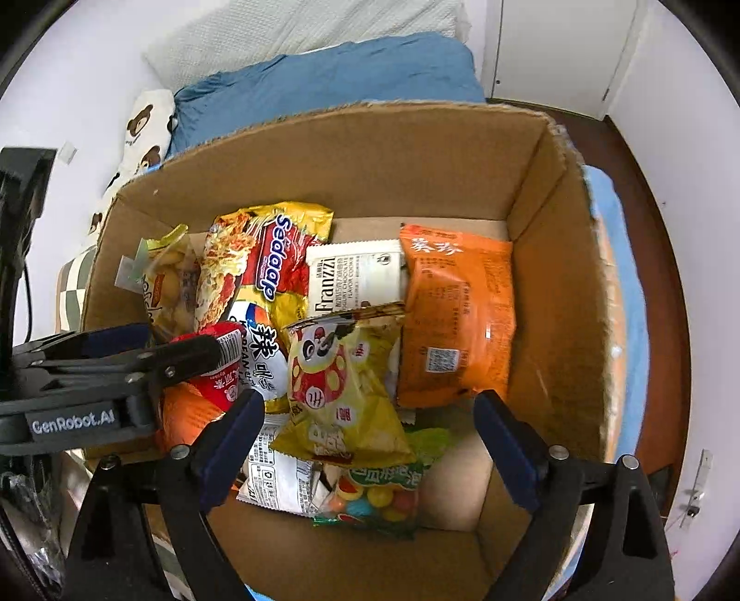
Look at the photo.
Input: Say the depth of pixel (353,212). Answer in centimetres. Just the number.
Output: 20.2
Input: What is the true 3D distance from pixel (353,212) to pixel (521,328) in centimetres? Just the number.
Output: 14.2
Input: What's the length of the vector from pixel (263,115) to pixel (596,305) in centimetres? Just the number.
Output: 107.2
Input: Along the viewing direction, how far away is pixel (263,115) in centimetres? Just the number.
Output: 77.2
